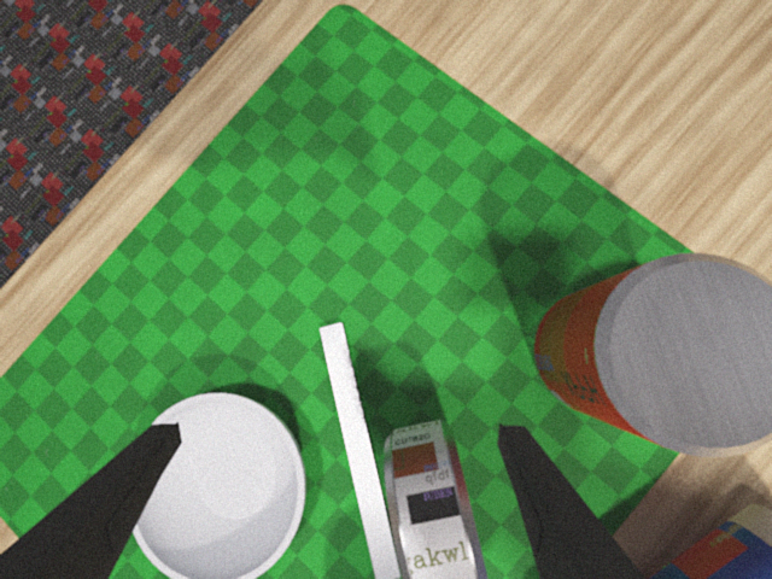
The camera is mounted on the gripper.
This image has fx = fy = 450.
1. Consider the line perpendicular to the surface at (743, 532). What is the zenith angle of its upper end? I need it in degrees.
84 deg
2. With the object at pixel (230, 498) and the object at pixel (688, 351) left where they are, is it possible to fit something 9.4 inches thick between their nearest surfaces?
no
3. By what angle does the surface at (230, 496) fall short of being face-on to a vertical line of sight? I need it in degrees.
0 deg
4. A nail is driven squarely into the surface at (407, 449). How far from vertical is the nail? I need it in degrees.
59 deg
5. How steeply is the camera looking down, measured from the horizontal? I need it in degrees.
80 deg
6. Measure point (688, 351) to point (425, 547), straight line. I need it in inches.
5.0 inches
